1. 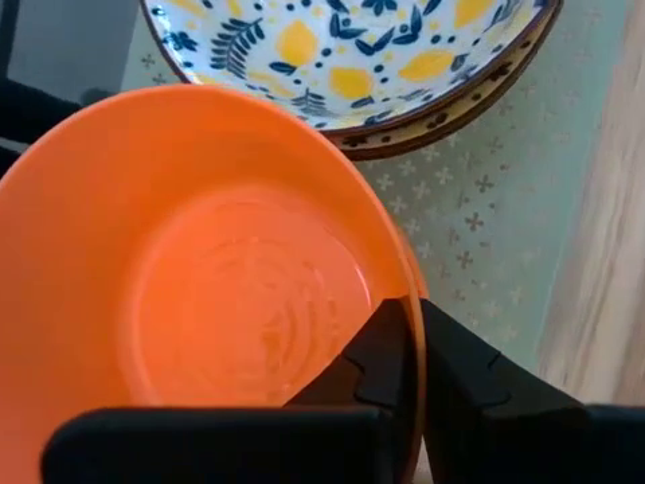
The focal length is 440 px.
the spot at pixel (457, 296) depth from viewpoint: 30.3 cm
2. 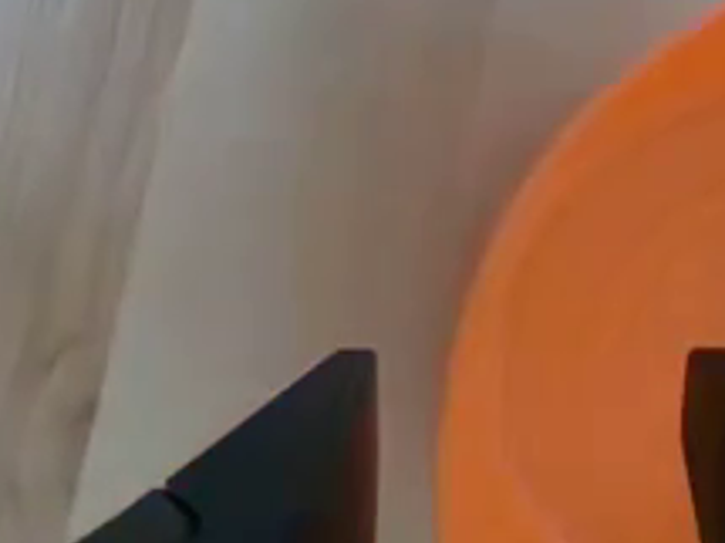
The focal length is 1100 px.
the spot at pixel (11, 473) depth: 16.6 cm
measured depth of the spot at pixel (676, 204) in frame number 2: 16.6 cm
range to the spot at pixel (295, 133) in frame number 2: 16.1 cm
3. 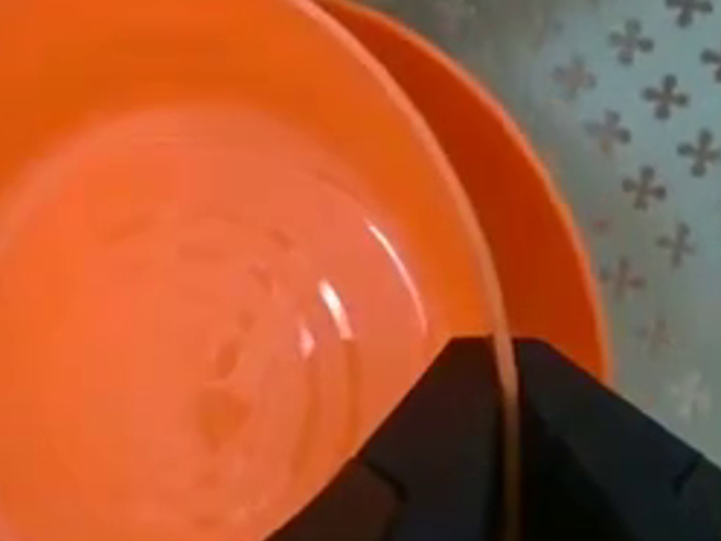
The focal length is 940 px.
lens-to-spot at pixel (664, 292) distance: 28.7 cm
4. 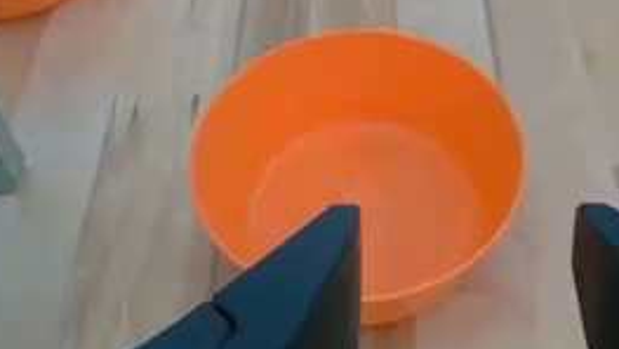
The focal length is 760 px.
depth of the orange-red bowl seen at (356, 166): 31.8 cm
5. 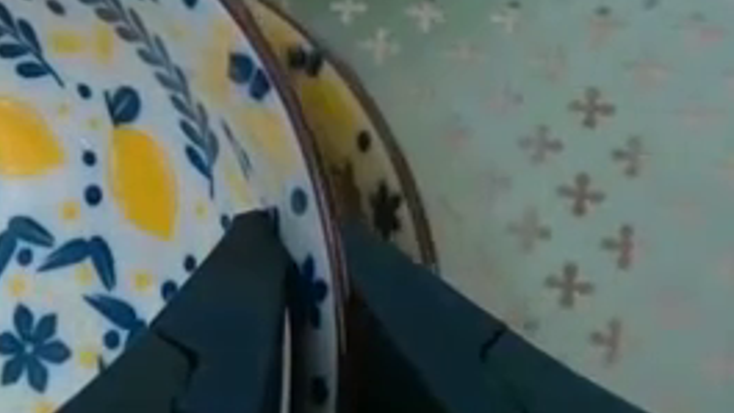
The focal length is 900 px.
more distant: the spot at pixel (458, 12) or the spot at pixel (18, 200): the spot at pixel (458, 12)
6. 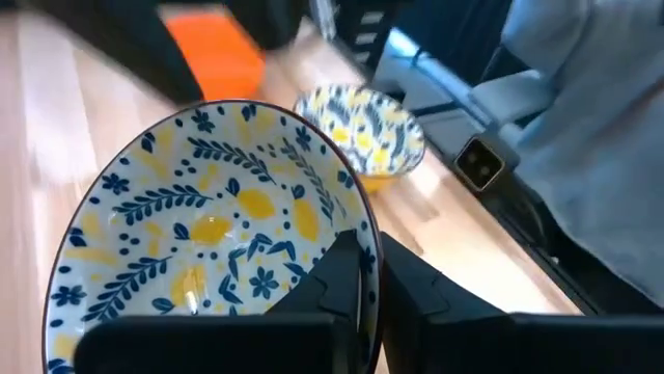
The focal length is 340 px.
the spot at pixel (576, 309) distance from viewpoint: 28.6 cm
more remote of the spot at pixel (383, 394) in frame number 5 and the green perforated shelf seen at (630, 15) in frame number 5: the green perforated shelf seen at (630, 15) in frame number 5
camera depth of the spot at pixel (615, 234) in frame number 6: 60.2 cm
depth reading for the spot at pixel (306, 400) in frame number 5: 9.0 cm
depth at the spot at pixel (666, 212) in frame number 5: 16.2 cm
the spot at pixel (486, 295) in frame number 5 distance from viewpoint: 16.5 cm
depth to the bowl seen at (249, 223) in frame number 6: 14.5 cm
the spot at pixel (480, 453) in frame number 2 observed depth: 16.8 cm
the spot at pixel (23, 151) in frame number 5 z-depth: 13.8 cm
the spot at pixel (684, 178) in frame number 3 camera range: 28.3 cm
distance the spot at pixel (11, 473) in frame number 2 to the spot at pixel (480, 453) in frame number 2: 7.0 cm
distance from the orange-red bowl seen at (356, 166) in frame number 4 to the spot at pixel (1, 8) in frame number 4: 19.5 cm
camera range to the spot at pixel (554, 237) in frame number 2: 16.5 cm
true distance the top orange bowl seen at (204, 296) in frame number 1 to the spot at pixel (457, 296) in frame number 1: 20.9 cm
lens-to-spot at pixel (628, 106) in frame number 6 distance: 55.8 cm
